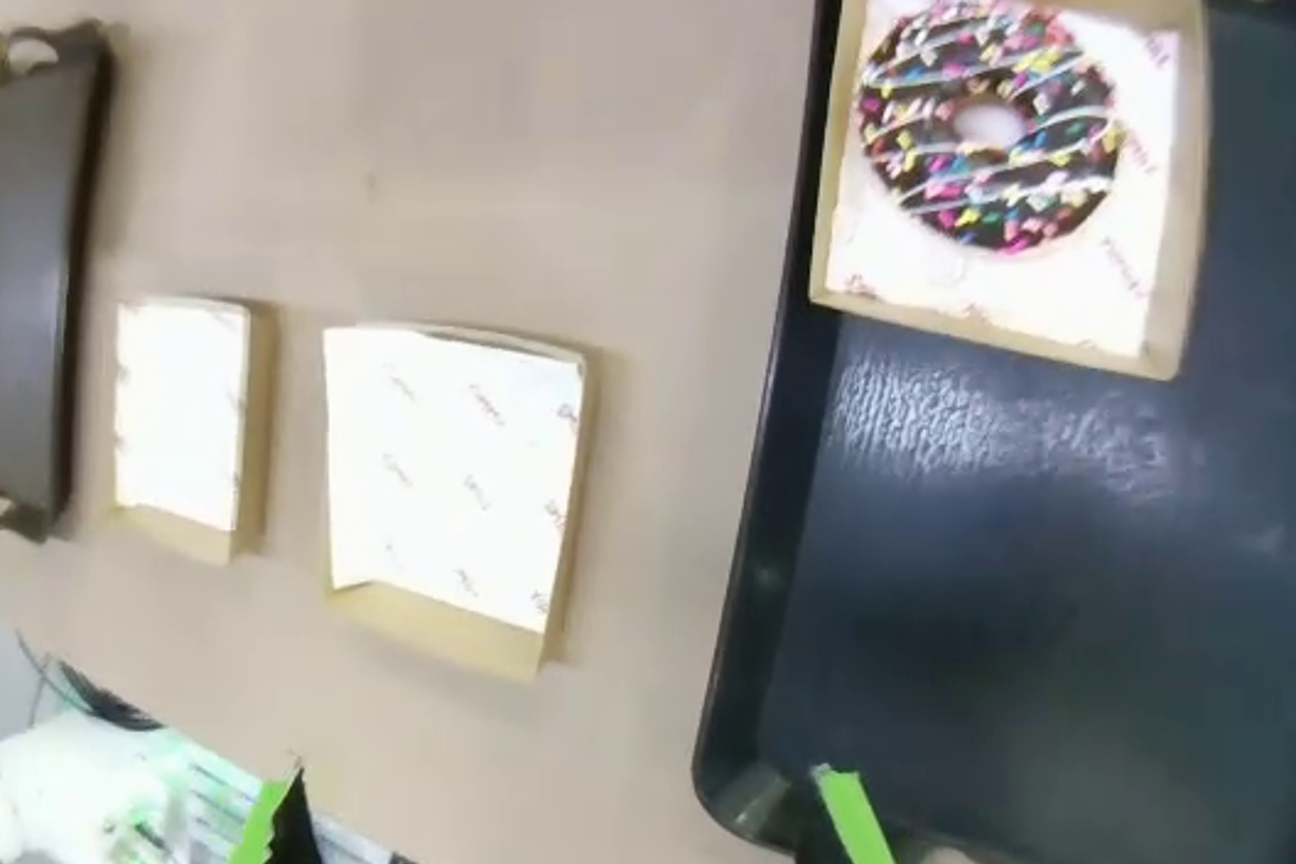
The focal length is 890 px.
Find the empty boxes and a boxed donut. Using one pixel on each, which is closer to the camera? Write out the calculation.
Empty boxes: at (452, 482), depth ≈ 41.6 cm
Boxed donut: at (987, 126), depth ≈ 24.1 cm
Compare the depths: 24.1 < 41.6
Closer to the camera: boxed donut
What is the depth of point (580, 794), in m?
0.411
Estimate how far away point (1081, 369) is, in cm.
27.4
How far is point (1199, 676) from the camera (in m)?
0.267
